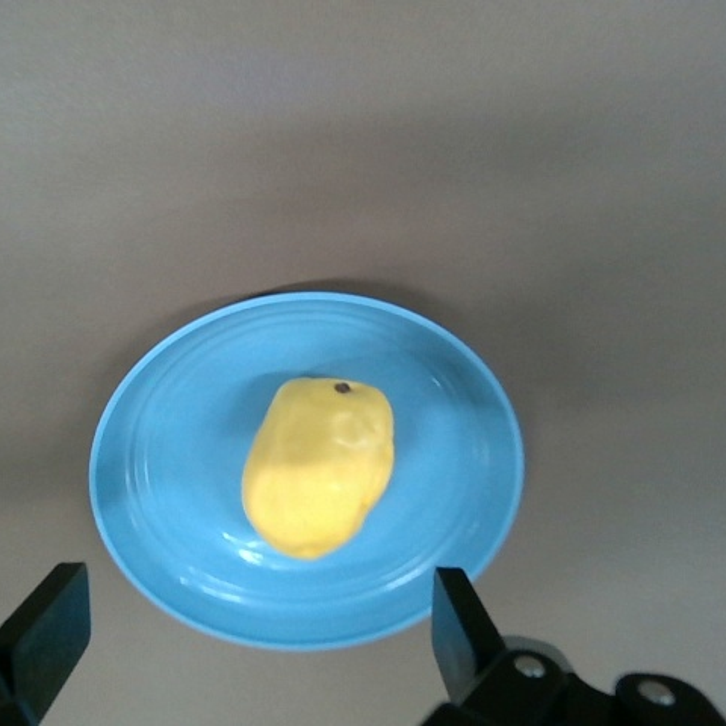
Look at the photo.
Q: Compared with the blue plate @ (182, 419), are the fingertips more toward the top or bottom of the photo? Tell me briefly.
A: The fingertips are closer to the bottom edge than the blue plate @ (182, 419).
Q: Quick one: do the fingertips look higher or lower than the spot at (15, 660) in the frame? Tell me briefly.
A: In the frame, the fingertips appear higher than the spot at (15, 660).
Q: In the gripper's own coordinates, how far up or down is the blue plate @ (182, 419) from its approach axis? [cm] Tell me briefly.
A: Move the gripper 2.1 cm up.
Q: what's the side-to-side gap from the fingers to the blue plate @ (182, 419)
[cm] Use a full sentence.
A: Centering the tool tip on the blue plate @ (182, 419) calls for a sideways translation of 4.5 cm left.
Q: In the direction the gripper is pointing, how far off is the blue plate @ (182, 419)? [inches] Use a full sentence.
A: Only counting the approach direction, the blue plate @ (182, 419) is forward of the fingertip plane by 4.5 in.
